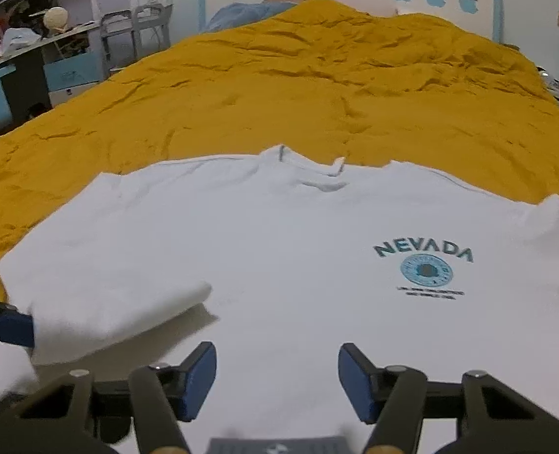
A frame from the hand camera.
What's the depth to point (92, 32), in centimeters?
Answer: 156 cm
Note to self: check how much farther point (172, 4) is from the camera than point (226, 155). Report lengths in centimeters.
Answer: 128 cm
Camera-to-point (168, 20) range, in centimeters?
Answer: 178 cm
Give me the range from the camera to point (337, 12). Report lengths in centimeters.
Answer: 128 cm
